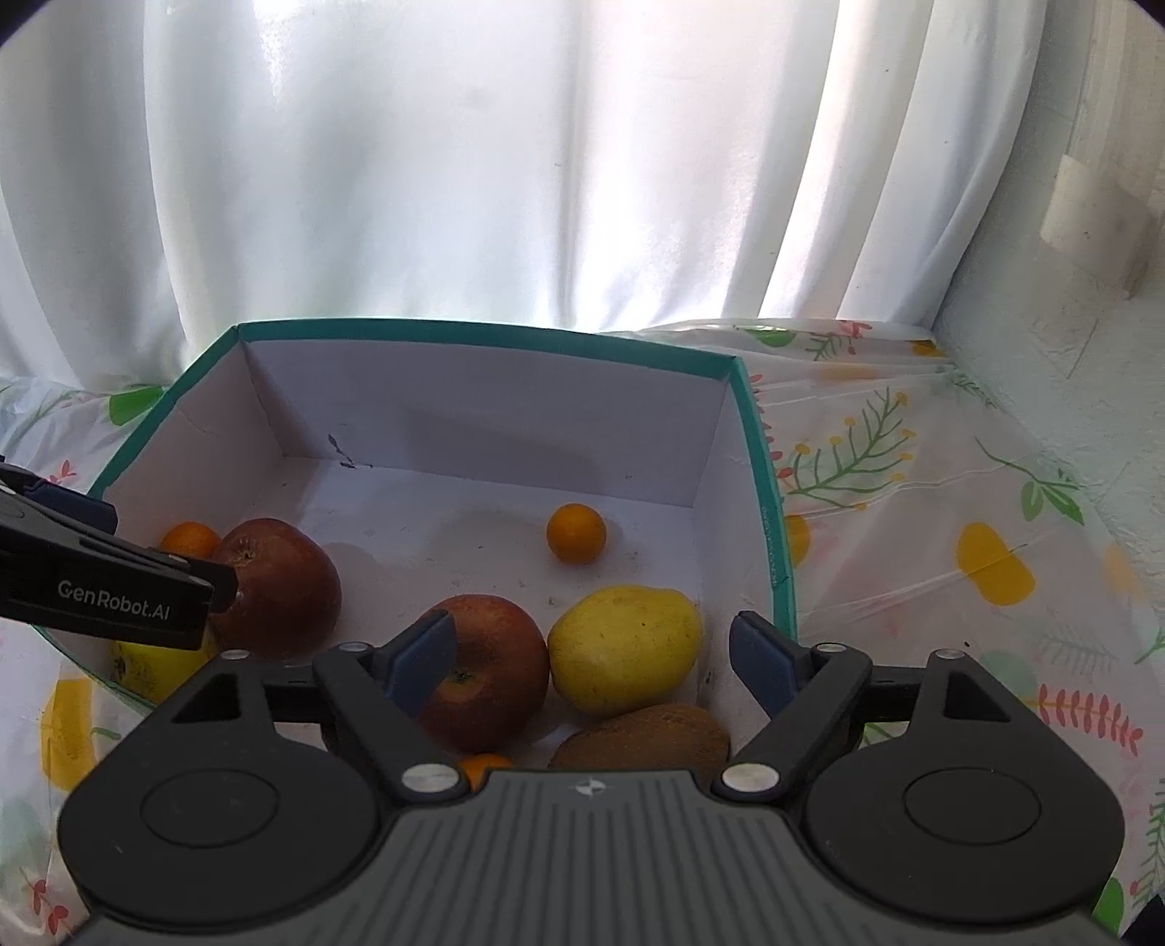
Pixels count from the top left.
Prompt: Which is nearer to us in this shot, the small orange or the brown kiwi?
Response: The brown kiwi

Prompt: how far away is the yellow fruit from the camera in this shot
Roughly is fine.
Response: ~0.20 meters

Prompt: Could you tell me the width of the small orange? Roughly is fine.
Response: ~0.03 meters

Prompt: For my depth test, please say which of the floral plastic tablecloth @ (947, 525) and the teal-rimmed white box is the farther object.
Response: The floral plastic tablecloth

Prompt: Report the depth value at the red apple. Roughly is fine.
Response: ~0.20 meters

